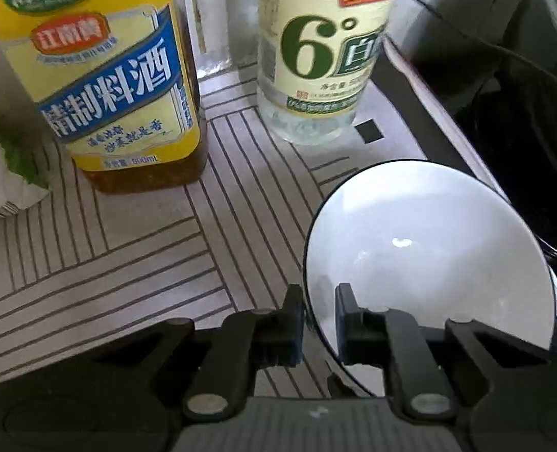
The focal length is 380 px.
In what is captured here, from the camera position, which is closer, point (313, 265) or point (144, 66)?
point (144, 66)

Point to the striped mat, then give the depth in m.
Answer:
(108, 257), 0.204 m

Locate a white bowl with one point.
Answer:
[435, 257]

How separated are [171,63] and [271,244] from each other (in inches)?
4.45

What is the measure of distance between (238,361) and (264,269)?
13.0 centimetres

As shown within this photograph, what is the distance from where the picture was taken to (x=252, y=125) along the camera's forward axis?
235 mm

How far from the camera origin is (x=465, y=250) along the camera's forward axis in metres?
0.166

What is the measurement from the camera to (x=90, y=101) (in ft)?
0.441

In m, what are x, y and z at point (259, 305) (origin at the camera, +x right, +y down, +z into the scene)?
(-0.011, 0.042, 0.199)

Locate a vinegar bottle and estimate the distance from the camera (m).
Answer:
(328, 33), 0.144 m

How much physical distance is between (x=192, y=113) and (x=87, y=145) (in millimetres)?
54

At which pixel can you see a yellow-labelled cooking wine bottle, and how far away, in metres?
[108, 58], 0.115 metres

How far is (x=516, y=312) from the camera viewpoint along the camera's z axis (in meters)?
0.140

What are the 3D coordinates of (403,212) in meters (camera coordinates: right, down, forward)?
(0.059, -0.006, 0.174)

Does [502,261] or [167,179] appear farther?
[167,179]

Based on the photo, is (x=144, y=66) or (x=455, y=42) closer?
(x=144, y=66)

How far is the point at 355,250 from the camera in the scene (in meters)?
0.173

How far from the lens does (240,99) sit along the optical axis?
24.1 centimetres

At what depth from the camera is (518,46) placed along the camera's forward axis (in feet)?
0.743

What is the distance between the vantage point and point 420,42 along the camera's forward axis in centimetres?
31.7

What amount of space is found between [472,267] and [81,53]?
0.187 meters
